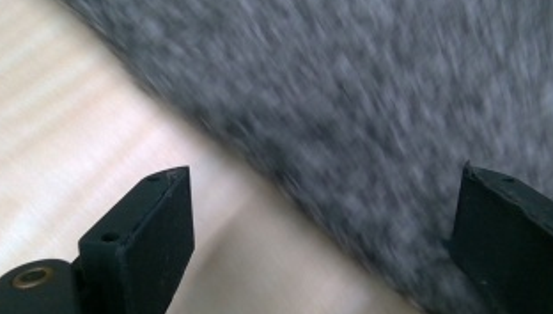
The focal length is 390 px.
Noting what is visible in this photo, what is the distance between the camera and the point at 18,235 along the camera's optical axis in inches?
4.56

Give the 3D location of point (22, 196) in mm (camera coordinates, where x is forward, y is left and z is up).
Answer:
(120, 78, -12)

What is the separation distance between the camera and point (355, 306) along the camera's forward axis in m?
0.107

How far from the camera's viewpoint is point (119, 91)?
135 mm

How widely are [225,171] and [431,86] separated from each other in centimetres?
6.8

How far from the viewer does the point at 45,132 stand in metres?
0.129

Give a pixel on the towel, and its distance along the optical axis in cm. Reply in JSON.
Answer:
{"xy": [360, 93], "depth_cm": 11.0}

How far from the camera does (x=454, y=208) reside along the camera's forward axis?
0.321 ft

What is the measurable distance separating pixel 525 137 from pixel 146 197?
0.337 ft

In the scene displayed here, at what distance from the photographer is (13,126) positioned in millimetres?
130

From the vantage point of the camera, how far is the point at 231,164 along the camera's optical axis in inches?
4.89

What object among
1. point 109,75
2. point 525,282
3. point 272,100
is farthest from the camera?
point 109,75

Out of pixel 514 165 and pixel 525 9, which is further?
pixel 525 9

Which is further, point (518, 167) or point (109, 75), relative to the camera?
point (109, 75)

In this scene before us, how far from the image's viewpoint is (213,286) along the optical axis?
11.0 cm

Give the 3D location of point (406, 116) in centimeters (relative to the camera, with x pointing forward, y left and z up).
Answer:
(10.7, -3.6, 1.1)

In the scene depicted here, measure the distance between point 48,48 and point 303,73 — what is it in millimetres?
93

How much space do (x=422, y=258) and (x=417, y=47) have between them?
0.248 ft
